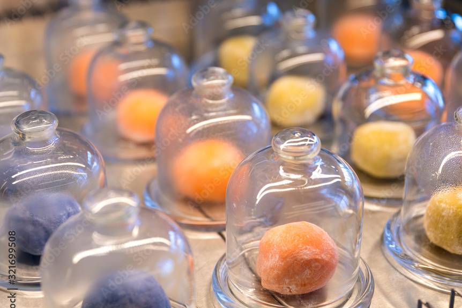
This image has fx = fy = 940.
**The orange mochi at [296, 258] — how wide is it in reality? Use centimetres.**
Looks like 4.4 cm.

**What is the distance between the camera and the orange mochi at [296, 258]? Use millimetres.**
The orange mochi at [296, 258] sits about 496 mm away.

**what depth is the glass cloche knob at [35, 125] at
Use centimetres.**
Its depth is about 53.6 cm.

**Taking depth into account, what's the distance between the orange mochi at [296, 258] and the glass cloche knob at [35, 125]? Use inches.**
6.7 in or so.

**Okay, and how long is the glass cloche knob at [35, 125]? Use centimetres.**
Probably 2.6 cm.

